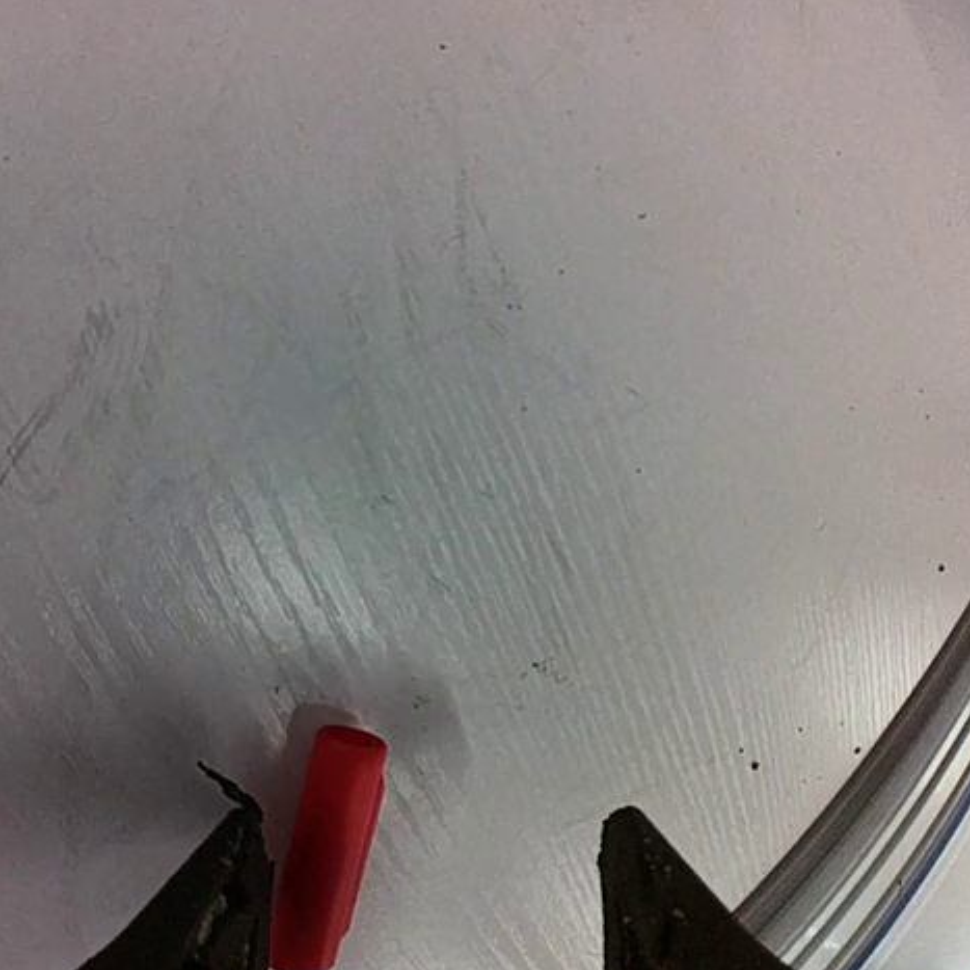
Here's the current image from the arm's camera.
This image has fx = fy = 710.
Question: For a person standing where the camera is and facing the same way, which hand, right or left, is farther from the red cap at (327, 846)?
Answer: Right.

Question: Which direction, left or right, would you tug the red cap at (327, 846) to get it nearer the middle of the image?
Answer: Right.

